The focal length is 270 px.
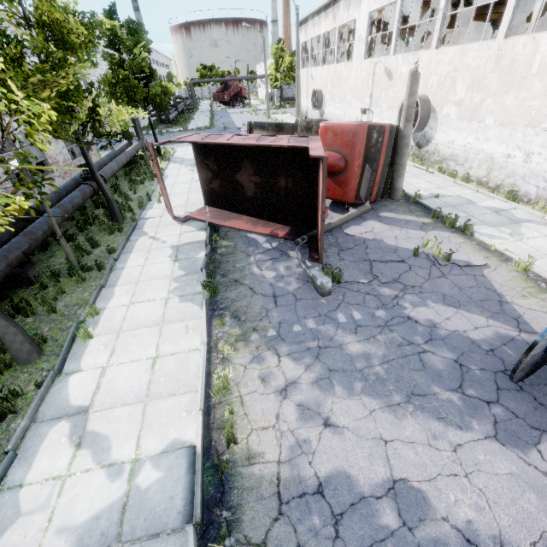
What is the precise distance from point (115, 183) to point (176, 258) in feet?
34.3

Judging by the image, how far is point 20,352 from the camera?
230 inches

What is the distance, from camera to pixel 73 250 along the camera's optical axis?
10.2 metres

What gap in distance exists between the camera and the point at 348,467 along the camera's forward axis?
403 centimetres

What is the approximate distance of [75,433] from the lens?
4.70 m

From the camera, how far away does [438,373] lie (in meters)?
5.18

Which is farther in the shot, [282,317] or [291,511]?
[282,317]

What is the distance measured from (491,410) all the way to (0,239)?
13.4 metres

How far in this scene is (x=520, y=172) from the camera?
36.0 ft

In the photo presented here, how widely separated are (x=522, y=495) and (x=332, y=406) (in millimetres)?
2643

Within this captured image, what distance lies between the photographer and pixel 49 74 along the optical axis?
4.25 m

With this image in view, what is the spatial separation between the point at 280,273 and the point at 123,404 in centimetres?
495

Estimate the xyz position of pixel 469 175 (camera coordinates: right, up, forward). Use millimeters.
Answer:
(9295, 4638, 12961)

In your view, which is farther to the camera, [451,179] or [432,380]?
[451,179]

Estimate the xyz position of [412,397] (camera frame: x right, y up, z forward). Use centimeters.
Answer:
(245, -219, 482)

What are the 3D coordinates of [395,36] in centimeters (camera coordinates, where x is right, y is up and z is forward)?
(751, 1463, 1688)

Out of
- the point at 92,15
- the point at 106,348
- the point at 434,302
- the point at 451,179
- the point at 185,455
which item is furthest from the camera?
the point at 451,179

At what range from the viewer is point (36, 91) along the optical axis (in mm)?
4332

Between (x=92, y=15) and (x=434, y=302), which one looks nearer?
(x=434, y=302)

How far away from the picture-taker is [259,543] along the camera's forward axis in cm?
344

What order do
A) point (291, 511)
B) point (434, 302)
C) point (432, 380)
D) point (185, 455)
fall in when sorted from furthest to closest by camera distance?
point (434, 302) → point (432, 380) → point (185, 455) → point (291, 511)

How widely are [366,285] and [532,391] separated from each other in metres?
3.76

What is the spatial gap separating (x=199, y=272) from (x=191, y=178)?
10778 millimetres
